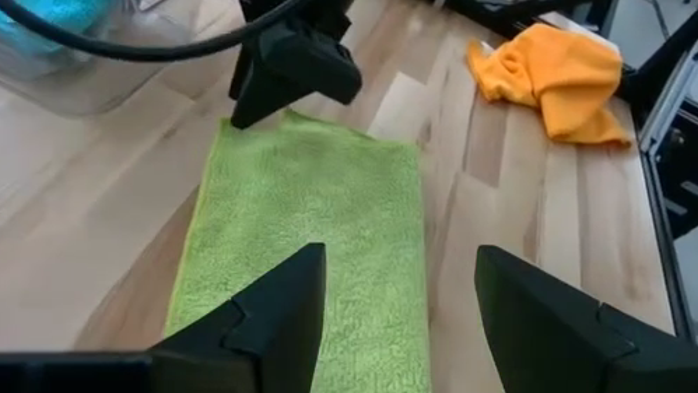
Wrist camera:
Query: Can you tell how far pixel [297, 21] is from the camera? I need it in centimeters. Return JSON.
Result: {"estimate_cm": 26.9}
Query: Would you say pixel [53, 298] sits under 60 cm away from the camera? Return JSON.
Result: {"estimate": true}
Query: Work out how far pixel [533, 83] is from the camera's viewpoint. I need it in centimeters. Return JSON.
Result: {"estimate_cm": 52.5}
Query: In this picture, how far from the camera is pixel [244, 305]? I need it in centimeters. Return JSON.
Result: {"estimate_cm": 7.3}
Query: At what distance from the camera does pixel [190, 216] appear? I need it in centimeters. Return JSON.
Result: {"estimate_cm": 30.5}
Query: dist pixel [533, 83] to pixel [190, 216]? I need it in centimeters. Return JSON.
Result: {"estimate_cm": 41.8}
